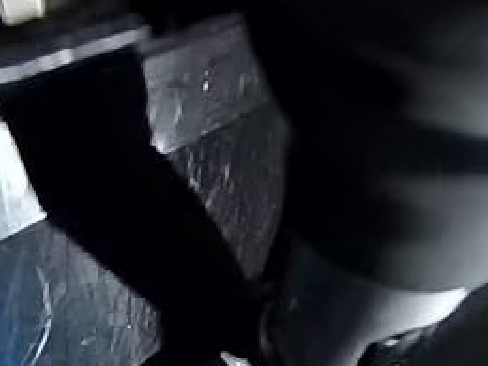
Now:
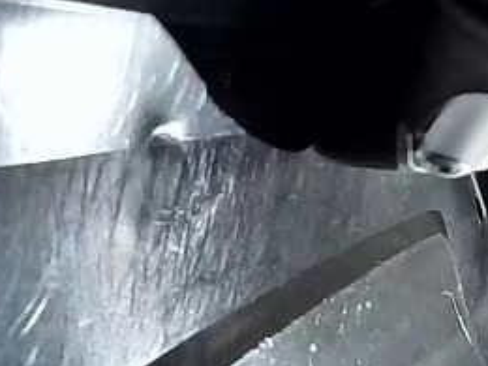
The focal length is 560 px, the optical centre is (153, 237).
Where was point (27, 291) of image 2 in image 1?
moved
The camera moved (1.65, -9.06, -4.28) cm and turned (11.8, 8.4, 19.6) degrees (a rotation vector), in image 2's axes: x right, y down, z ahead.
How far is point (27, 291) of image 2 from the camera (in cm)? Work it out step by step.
Same point in image 1: it moved, so can't triangulate
Depth: about 9.1 cm
